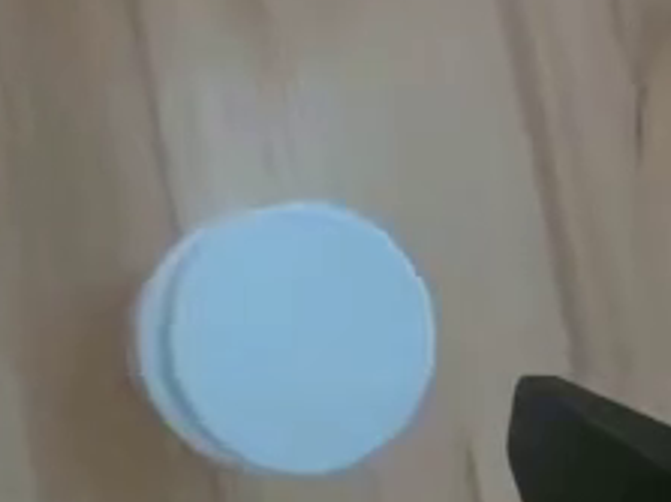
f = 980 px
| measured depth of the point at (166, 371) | 0.129 meters |
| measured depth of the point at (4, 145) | 0.187 meters |
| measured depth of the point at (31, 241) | 0.186 meters |
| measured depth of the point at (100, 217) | 0.190 meters |
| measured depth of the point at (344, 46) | 0.207 meters |
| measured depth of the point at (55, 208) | 0.188 meters |
